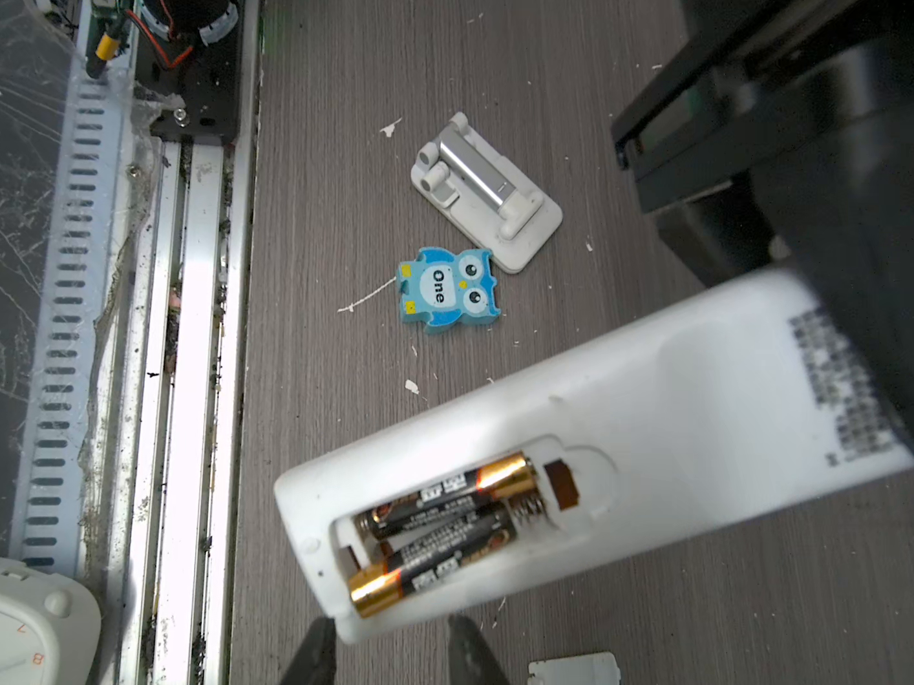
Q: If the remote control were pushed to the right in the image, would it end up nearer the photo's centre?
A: No
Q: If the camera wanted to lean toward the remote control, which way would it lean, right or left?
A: Right
